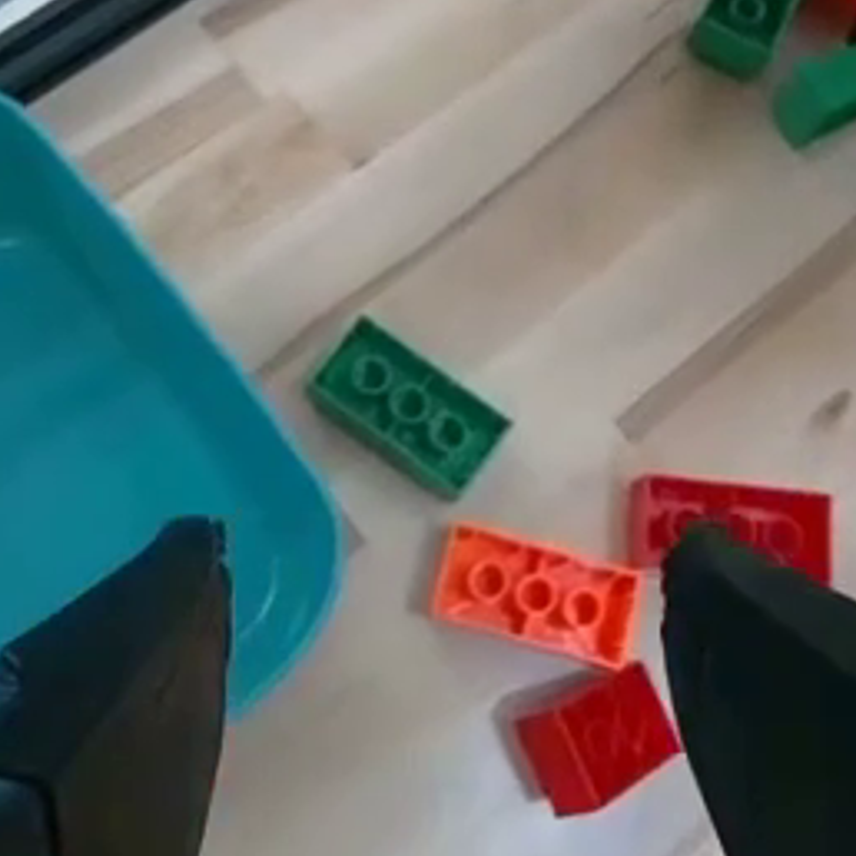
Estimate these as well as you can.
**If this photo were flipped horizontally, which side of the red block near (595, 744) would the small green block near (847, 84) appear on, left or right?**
left

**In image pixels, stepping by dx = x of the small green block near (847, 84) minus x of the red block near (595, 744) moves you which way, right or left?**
right

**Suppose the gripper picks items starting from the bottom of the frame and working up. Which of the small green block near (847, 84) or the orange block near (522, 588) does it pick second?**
the small green block

